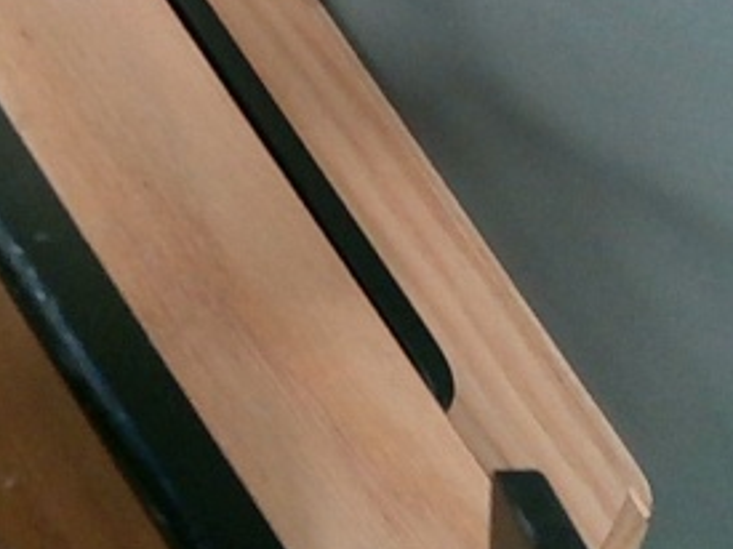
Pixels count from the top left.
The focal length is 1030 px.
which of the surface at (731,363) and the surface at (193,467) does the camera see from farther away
the surface at (731,363)

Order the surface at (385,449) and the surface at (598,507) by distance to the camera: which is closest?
the surface at (385,449)

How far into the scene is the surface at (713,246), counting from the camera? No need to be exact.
38 centimetres

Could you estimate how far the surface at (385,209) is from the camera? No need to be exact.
38 centimetres

